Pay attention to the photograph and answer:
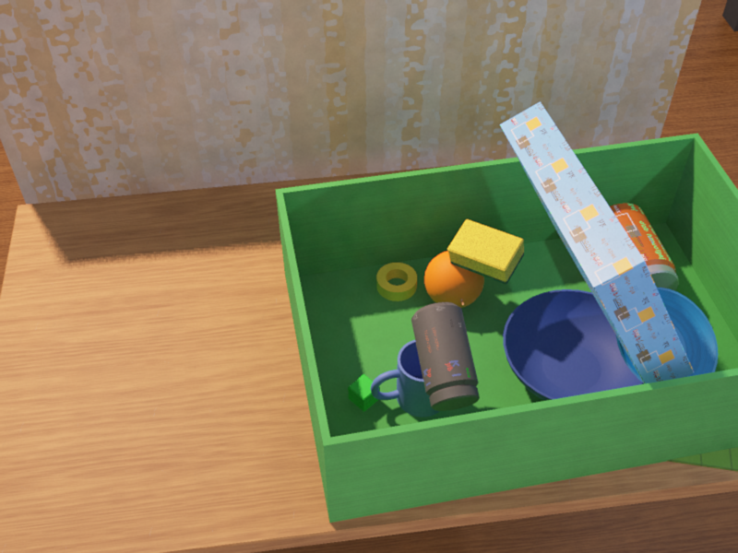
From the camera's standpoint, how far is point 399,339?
1.22 meters

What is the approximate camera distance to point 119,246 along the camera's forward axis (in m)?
1.35

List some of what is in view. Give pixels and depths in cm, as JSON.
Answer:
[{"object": "box", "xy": [599, 247], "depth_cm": 90.4}]

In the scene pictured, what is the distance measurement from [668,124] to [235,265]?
202.8 centimetres

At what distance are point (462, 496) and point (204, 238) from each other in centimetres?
57.0

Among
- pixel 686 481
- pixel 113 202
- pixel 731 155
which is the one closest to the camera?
pixel 686 481

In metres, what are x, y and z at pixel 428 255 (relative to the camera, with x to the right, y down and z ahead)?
(0.089, -0.031, 1.324)

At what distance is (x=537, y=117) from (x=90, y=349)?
2.190 feet

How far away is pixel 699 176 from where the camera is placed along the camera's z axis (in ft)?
4.11

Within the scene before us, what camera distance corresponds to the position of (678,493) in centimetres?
108.1

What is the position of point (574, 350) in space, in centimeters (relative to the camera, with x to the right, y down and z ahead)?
(27.8, 10.0, 120.4)

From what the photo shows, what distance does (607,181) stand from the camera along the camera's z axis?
128.2 cm

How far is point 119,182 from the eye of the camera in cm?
148.8

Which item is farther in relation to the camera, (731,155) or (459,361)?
(731,155)

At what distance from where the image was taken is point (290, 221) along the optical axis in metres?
1.22

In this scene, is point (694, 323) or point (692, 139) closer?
point (694, 323)

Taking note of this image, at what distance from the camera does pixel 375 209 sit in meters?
1.23

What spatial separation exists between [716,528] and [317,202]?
129.6cm
